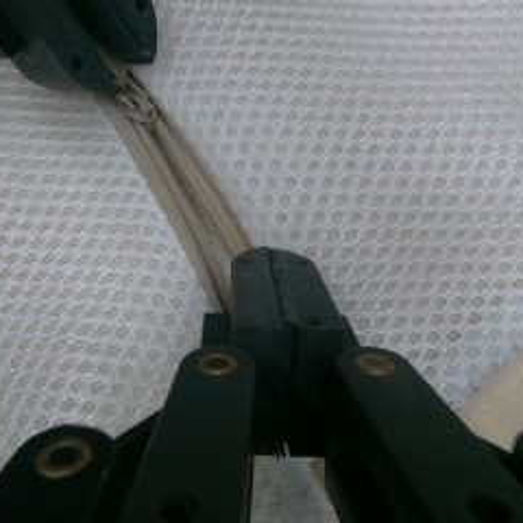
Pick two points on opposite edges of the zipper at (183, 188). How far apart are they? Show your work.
Real size: about 1.4 cm
Endpoints: (160, 202), (208, 175)
Size in pixels = sqrt((208 - 160)^2 + (202 - 175)^2) = 55 px
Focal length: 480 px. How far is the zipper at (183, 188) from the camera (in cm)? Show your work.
Distance = focal length * real size / size in pixels = 480 * 1.4 / 55 = 12.2 cm
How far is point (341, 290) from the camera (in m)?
0.113
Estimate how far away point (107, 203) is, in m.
0.119
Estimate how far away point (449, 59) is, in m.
0.123
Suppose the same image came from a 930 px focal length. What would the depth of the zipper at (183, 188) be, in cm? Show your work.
Distance = focal length * real size / size in pixels = 930 * 1.4 / 55 = 23.7 cm
